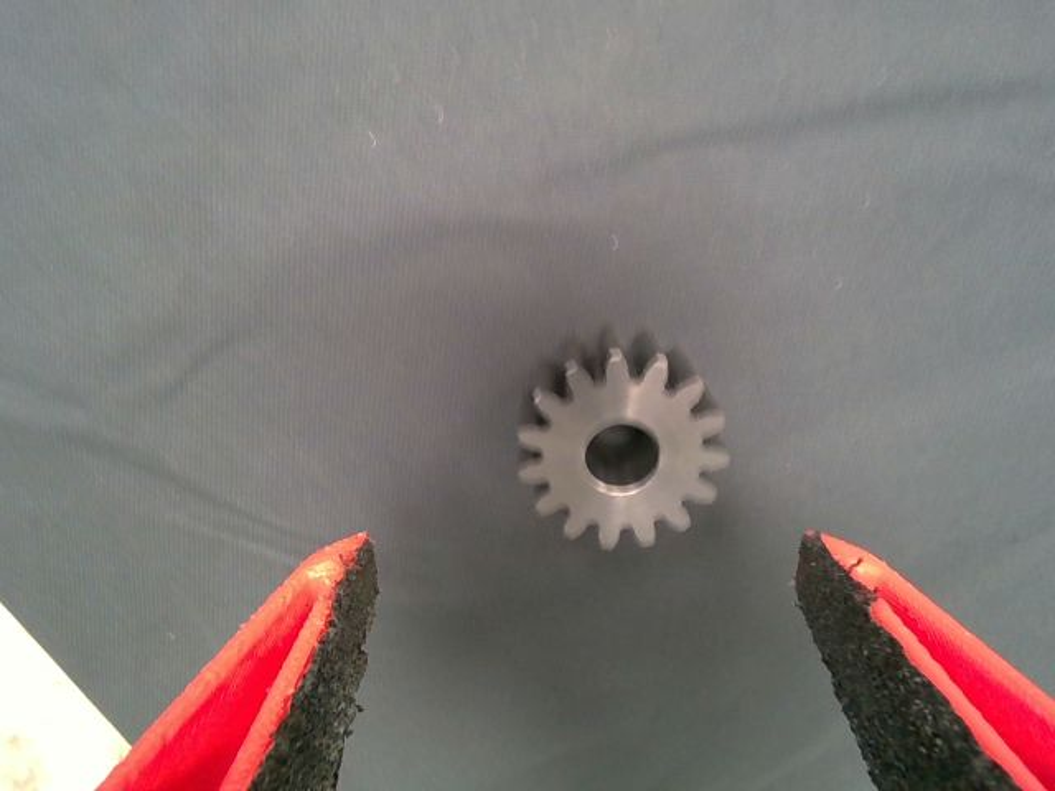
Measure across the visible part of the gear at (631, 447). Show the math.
Physical span: about 3.8 cm
Endpoints: (527, 451), (716, 444)
Apparent span = sqrt((716 - 527)^2 + (451 - 444)^2) = 189 px
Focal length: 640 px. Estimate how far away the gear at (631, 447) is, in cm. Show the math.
Depth = focal length * physical span / apparent span = 640 * 3.8 / 189 = 12.9 cm
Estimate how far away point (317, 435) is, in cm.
15.2
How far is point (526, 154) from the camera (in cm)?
12.8
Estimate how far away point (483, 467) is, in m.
0.153
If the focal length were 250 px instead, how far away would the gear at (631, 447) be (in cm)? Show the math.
Depth = focal length * physical span / apparent span = 250 * 3.8 / 189 = 5.0 cm
